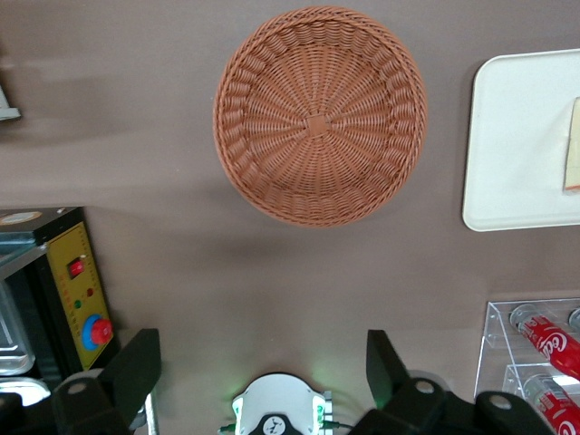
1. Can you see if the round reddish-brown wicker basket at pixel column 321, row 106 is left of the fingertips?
no
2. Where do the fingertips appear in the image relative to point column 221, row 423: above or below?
The fingertips appear above point column 221, row 423 in the image.
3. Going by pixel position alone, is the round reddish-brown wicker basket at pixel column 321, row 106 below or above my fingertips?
In the picture, the round reddish-brown wicker basket at pixel column 321, row 106 is above the fingertips.
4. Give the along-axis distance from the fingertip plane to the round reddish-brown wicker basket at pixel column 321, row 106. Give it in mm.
382 millimeters in the pointing direction.
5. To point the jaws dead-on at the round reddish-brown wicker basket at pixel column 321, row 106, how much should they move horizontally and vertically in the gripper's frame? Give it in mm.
You'd move 56 millimeters to the right and 161 millimeters up.
